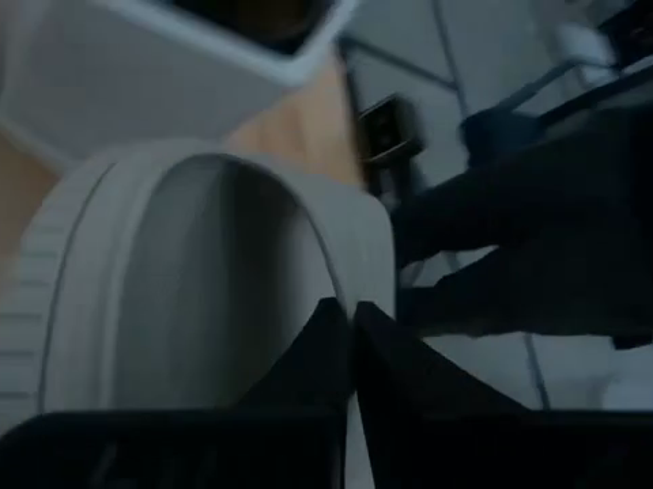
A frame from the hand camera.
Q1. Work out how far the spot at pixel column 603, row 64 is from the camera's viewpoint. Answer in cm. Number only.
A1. 118.7

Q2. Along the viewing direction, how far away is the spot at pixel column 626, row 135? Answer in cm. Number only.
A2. 69.6

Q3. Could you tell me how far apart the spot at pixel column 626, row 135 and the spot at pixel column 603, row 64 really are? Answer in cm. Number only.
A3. 63.6

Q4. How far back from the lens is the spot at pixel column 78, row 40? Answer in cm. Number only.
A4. 12.8

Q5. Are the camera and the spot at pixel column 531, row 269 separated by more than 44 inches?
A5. no

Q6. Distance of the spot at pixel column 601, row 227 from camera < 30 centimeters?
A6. no

